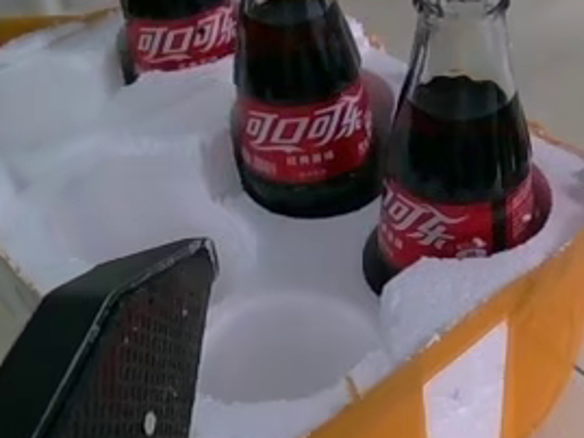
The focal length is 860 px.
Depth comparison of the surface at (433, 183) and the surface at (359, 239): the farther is the surface at (359, 239).
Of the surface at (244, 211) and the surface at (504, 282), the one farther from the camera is the surface at (244, 211).
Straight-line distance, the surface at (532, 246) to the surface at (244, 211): 4.7 inches.
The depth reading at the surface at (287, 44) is 11.9 inches.
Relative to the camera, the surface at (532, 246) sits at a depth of 10.4 inches.
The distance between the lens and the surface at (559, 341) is 11.7 inches.
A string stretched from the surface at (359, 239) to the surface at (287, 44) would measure 3.0 inches.
